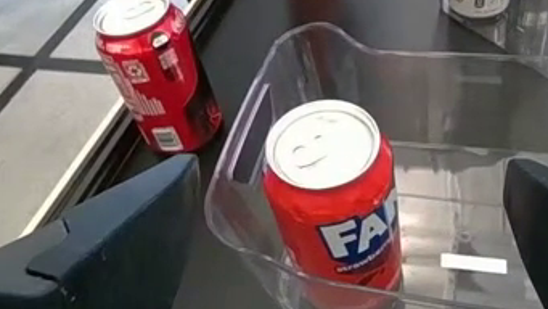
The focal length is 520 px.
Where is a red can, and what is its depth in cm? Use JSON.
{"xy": [331, 198], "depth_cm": 22.7}
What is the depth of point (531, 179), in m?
0.095
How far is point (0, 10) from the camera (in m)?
2.244
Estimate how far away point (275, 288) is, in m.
0.274
